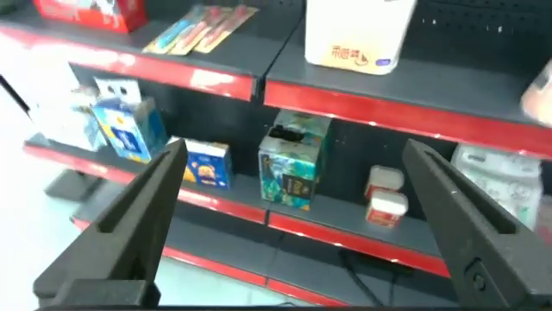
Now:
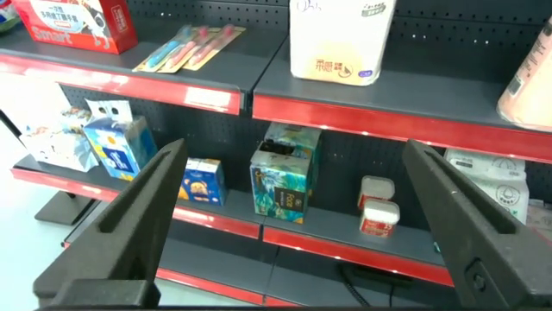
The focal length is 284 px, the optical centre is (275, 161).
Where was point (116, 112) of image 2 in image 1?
[125, 92]
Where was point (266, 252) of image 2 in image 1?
[270, 237]
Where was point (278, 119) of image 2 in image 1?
[289, 107]
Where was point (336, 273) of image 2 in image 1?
[340, 259]
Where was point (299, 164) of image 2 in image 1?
[308, 152]
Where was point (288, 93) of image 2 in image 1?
[301, 80]
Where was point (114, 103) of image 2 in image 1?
[122, 82]
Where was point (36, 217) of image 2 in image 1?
[46, 191]
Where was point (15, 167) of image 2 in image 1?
[26, 144]
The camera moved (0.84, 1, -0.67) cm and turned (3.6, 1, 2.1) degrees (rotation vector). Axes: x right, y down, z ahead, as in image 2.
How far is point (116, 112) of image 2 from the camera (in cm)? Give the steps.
Match in image 1: (125, 92)
Lens distortion: small
Without the rotation = (125, 92) rotated by (-3.6, -1, -2.1) degrees = (118, 116)
Shift in y = 116 - 112 = 4 px, too small to triangulate
Depth ≈ 73.1 cm
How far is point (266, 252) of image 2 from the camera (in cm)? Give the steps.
Match in image 1: (270, 237)
Lens distortion: small
Without the rotation = (270, 237) rotated by (-3.6, -1, -2.1) degrees = (268, 257)
Shift in y = 257 - 252 = 5 px, too small to triangulate
Depth ≈ 104.8 cm
